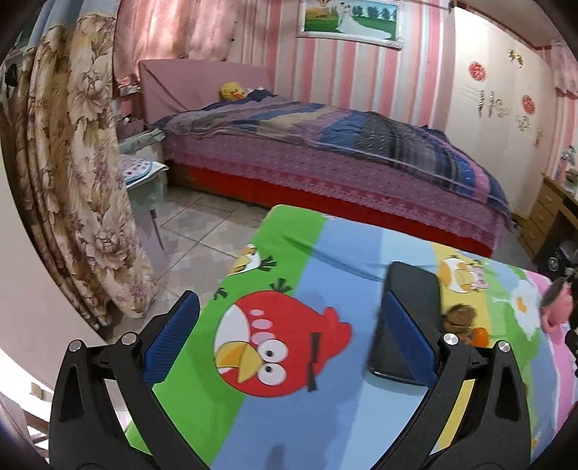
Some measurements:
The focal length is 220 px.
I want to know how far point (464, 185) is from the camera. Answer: 73.7 cm.
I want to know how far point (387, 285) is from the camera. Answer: 23.9 cm.
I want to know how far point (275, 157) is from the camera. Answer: 103.1 cm.
